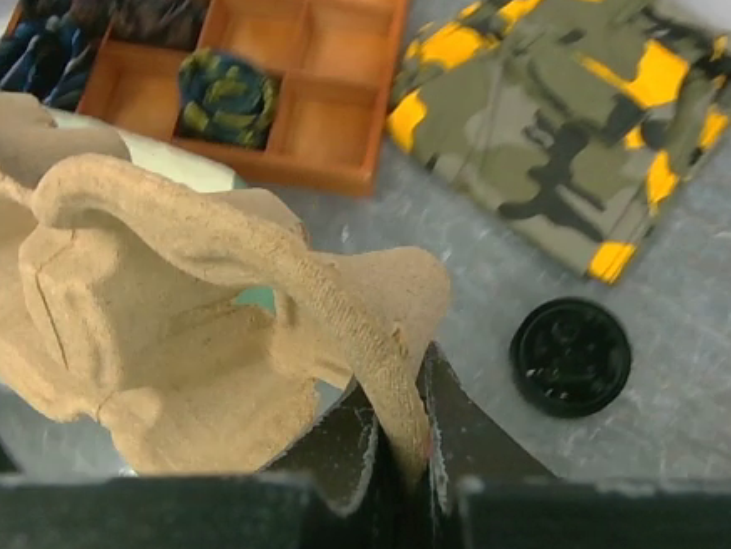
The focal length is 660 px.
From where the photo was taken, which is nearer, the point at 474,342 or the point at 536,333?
the point at 536,333

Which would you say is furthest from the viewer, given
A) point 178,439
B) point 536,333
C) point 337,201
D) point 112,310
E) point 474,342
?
point 337,201

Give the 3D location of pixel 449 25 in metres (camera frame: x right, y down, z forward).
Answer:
(0.082, -0.243, 0.631)

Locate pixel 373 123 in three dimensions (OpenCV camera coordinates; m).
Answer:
(0.008, -0.132, 0.567)

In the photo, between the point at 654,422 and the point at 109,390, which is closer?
the point at 109,390

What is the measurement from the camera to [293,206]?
0.594 metres

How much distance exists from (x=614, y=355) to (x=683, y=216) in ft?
0.580

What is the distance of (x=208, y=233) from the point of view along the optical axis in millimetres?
103

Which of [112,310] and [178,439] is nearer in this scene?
[112,310]

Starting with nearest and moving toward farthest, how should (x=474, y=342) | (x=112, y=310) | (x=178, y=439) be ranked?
(x=112, y=310) < (x=178, y=439) < (x=474, y=342)

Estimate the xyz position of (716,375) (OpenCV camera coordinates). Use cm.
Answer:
(30.0, 8.6, 53.5)

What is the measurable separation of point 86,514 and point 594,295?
0.567 metres

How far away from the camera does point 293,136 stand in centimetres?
60.9

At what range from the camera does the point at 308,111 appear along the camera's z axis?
618mm

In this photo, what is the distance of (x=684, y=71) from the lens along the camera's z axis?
57.1 cm

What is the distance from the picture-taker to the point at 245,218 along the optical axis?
10.2cm

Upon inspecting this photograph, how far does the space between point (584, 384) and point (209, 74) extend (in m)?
0.407

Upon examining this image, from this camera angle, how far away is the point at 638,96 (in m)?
0.567

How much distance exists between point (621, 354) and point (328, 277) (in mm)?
444

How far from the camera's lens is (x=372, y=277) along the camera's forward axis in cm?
11.8

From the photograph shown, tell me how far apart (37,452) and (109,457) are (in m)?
0.057

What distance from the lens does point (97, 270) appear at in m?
0.145

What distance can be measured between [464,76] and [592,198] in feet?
0.532
